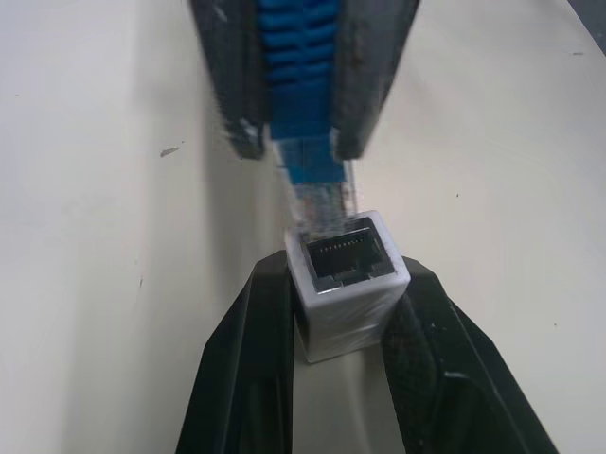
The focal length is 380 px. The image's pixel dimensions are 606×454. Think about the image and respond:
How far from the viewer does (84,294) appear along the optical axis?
101 millimetres

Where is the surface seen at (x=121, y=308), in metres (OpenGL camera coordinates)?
(-0.048, -0.021, -0.099)

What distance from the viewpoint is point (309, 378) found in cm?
8.8

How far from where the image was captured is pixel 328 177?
0.205 feet

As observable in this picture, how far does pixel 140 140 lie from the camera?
12.9 cm

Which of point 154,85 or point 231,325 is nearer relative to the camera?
point 231,325

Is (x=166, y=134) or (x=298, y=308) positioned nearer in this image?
(x=298, y=308)

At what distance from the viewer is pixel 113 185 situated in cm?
11.9

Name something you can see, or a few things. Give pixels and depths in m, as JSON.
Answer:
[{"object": "white coupler", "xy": [344, 280], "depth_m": 0.070}]

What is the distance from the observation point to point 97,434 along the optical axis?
8.5 centimetres

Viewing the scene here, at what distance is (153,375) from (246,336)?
0.042 m

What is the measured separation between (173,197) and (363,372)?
0.076m

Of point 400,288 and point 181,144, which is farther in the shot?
point 181,144

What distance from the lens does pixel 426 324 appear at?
6.5cm

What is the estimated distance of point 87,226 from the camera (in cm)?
11.1

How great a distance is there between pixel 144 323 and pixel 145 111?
3.14 inches

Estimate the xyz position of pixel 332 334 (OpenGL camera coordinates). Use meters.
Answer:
(0.006, -0.023, -0.080)

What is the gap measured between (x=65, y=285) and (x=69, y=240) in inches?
0.56
